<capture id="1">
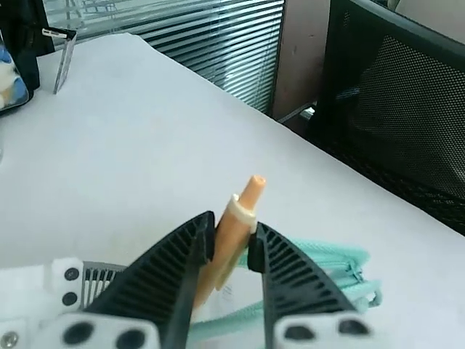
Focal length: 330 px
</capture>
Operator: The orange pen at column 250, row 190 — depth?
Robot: Its depth is about 5.2 in.
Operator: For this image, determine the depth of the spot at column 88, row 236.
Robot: The spot at column 88, row 236 sits about 13.4 in away.
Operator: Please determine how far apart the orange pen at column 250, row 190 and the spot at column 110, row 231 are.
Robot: 10.3 in
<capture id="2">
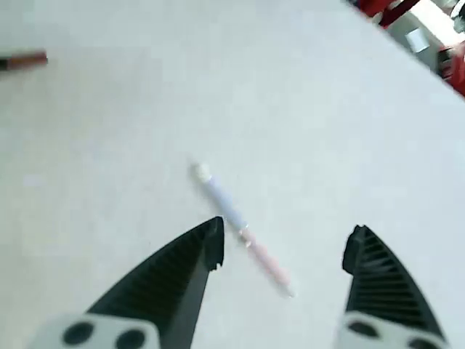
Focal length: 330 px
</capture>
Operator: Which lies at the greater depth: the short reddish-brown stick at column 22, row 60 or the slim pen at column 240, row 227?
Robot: The slim pen, by depth.
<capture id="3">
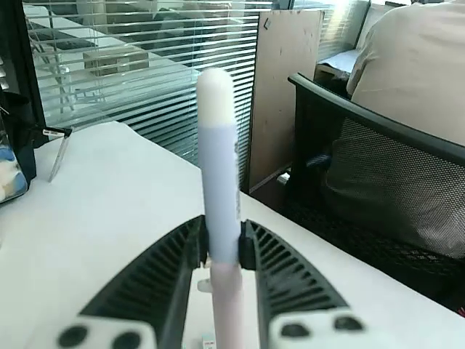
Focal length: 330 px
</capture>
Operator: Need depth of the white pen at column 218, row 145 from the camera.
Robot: The depth is 4.6 in.
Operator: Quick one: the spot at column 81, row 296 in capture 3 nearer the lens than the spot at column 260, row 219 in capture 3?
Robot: Yes
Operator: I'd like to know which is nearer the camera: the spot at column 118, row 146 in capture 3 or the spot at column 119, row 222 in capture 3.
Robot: The spot at column 119, row 222 in capture 3 sits closer.
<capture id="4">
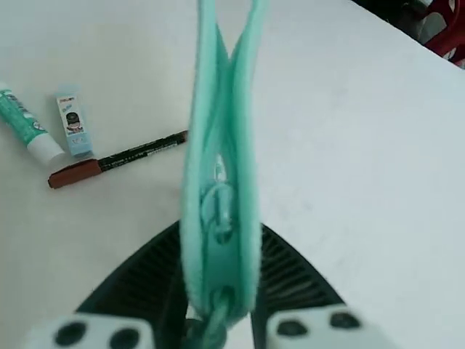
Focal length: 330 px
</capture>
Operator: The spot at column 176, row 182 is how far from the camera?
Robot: I'd say 11.6 in.
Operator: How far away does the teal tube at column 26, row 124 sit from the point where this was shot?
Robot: It's roughly 10.3 in from the lens.
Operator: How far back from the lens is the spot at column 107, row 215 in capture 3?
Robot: The spot at column 107, row 215 in capture 3 sits about 22.0 in away.
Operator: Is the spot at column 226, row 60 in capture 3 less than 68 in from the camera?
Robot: Yes
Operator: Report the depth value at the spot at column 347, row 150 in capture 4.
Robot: Its depth is about 13.3 in.
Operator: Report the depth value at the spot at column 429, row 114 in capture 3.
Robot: Maybe 26.9 in.
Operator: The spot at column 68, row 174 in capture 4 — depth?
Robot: Looks like 10.5 in.
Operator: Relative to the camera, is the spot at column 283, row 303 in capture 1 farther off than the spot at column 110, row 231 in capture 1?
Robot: No
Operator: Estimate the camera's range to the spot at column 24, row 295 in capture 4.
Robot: Maybe 9.9 in.
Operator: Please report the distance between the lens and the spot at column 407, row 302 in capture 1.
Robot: The camera is 13.9 in from the spot at column 407, row 302 in capture 1.
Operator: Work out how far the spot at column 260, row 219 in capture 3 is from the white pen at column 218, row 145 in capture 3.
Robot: Around 19.7 in.
